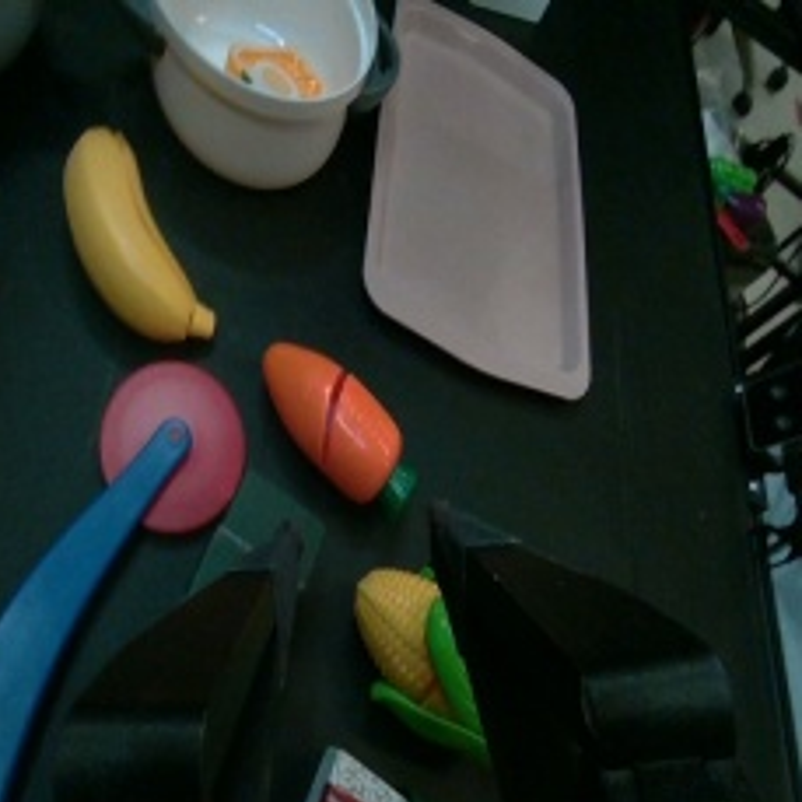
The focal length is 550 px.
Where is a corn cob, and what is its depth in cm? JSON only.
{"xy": [393, 607], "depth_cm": 21.3}
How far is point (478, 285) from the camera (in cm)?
32.0
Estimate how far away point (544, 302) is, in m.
0.334
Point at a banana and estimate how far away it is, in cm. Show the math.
Location: (117, 239)
Edge pixels: (84, 265), (159, 228)
Size in pixels = √((159 − 84)² + (265 − 228)²) = 84 px
Actual size ≈ 3.3 cm
Depth = focal length × actual size ÷ size in pixels = 550 × 3.3 ÷ 84 = 21.6 cm
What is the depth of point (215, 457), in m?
0.229
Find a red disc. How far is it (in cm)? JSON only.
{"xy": [201, 488], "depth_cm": 22.3}
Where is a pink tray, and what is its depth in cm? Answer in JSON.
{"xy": [478, 222], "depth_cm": 33.5}
